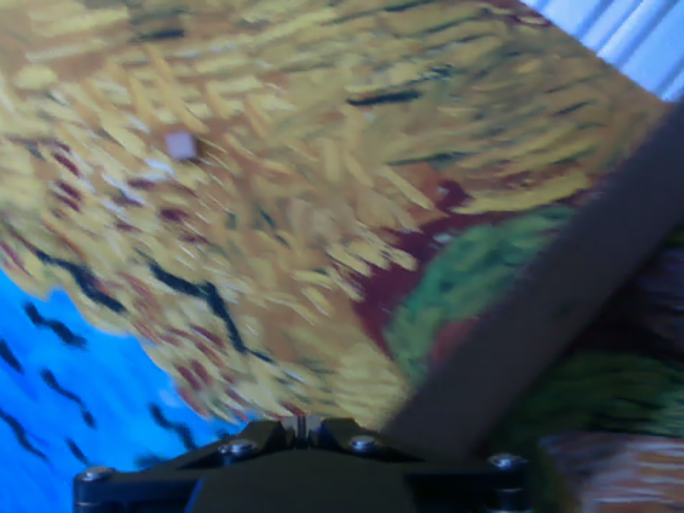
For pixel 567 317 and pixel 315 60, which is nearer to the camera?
pixel 567 317

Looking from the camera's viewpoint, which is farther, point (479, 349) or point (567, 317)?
point (567, 317)

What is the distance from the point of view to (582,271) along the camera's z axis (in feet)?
1.238

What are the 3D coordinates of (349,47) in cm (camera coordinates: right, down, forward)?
(0.6, -17.5, 54.0)

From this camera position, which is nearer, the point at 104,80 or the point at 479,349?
the point at 479,349

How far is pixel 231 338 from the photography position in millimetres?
551

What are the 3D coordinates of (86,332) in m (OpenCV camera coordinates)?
(-0.223, 0.067, 0.554)

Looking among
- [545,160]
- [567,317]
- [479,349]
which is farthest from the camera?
[545,160]

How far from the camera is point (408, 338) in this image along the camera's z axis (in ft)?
1.793

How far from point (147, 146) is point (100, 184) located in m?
0.053

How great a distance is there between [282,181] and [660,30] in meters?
0.331

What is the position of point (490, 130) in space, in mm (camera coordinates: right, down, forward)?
(123, -104, 539)

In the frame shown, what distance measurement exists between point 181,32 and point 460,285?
31.9 centimetres

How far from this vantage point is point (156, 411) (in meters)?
0.555

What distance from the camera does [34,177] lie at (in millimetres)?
549

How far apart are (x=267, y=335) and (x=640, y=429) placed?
0.316 m

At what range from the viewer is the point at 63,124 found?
0.547m

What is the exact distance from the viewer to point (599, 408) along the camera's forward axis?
21.27 inches

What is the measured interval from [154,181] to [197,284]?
0.314 feet

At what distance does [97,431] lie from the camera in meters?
0.557

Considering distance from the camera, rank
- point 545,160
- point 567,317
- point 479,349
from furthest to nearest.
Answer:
point 545,160
point 567,317
point 479,349

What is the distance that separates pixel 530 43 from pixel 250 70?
233 mm

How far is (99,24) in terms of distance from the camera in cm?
54.3
